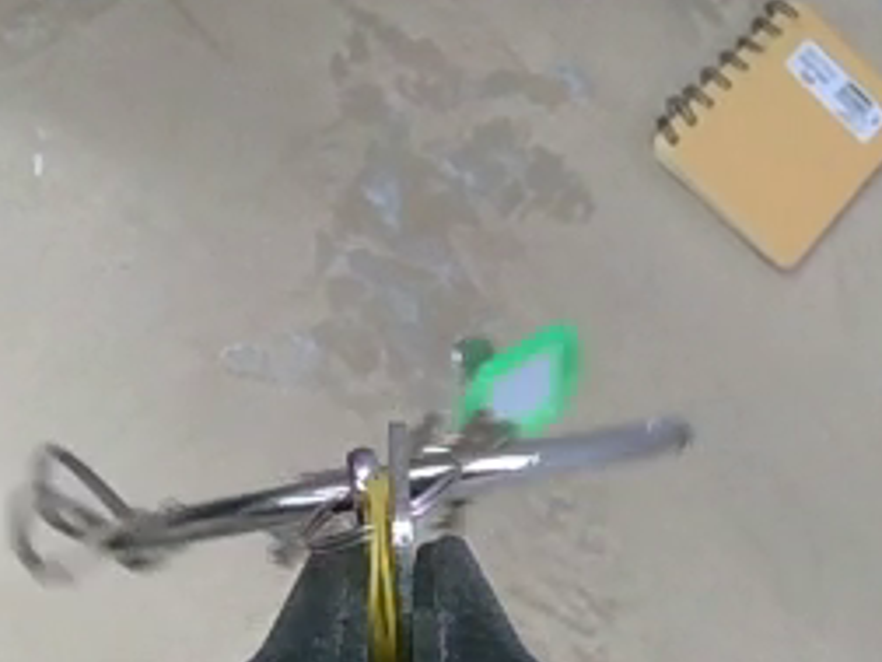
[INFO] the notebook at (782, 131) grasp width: 8.1 centimetres
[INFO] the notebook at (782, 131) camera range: 59.7 centimetres
